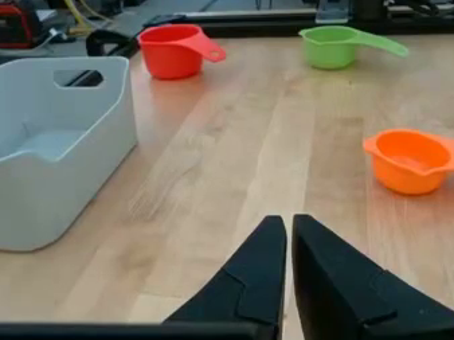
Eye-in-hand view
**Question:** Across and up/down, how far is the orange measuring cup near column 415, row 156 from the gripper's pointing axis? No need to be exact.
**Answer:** Right: 12 cm and down: 6 cm

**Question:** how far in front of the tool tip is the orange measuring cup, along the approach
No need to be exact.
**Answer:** 23 cm

